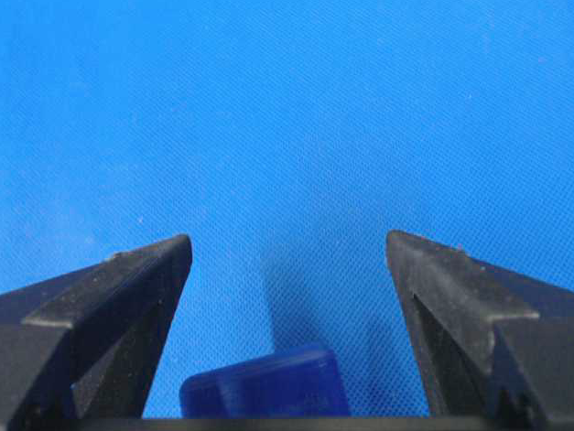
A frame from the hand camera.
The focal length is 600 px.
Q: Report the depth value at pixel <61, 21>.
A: Somewhere near 9.0 inches.
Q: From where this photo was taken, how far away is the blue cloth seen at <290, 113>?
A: The blue cloth seen at <290, 113> sits about 8.1 inches away.
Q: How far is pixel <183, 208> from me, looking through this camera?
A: I'd estimate 7.7 inches.
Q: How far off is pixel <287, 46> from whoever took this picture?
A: Looks like 8.6 inches.
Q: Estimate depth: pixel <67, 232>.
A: I'd estimate 7.6 inches.
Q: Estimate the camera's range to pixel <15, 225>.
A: The depth is 7.7 inches.
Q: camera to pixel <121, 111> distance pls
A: Depth: 8.3 inches.
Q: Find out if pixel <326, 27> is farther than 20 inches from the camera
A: no
